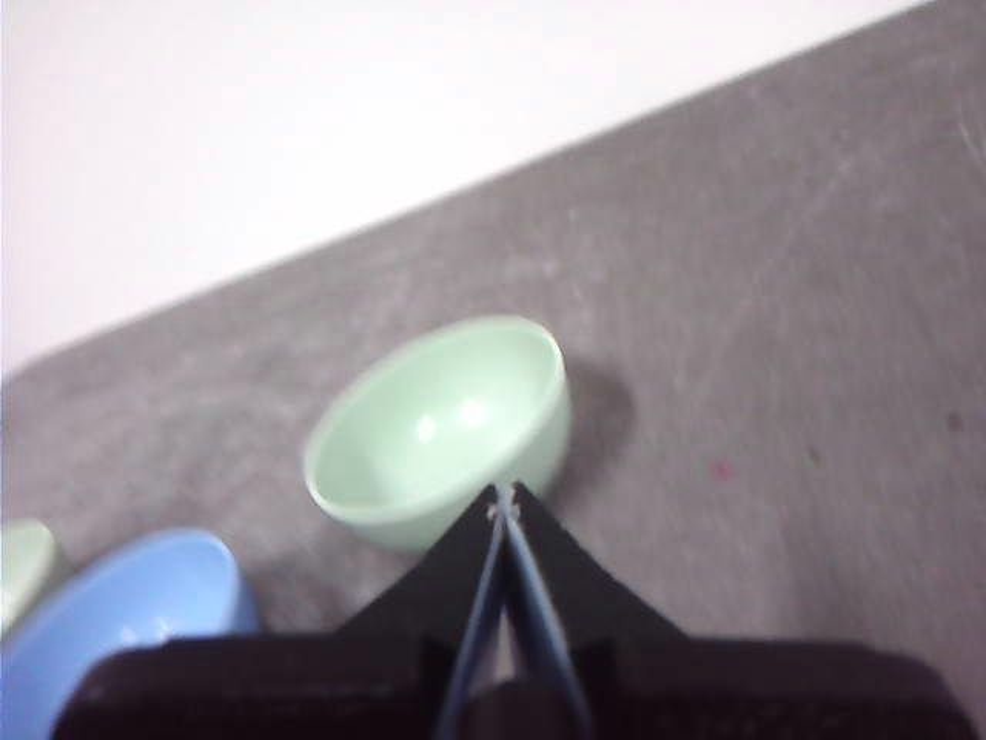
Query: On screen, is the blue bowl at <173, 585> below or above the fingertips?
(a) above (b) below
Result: (b) below
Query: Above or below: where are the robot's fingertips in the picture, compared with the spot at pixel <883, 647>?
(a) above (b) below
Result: (a) above
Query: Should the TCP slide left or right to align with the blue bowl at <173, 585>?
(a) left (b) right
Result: (a) left
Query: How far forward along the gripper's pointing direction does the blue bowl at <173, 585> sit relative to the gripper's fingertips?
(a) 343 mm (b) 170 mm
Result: (b) 170 mm
